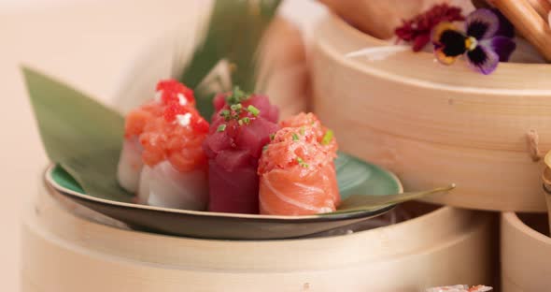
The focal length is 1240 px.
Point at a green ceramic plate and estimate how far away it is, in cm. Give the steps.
Pixel: (238, 221)
Opposite edges: (50, 190), (392, 204)
Apparent size = √((392 − 50)² + (204 − 190)²) = 342 px
Actual size ≈ 15.0 cm
Distance = focal length × actual size / apparent size = 1240 × 15.0 / 342 = 54.4 cm
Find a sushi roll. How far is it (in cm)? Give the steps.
Pixel: (165, 151)
Opposite edges: (165, 80), (165, 206)
Apparent size = 206 − 80 = 126 px
Actual size ≈ 6.0 cm
Distance = focal length × actual size / apparent size = 1240 × 6.0 / 126 = 59.0 cm
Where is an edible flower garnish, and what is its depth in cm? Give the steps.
Pixel: (475, 40)
Opposite edges: (433, 44), (511, 38)
Apparent size = √((511 − 433)² + (44 − 38)²) = 78 px
Actual size ≈ 3.6 cm
Distance = focal length × actual size / apparent size = 1240 × 3.6 / 78 = 57.2 cm
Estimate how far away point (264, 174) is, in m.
0.541
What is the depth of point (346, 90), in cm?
62.2
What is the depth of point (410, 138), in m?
0.594
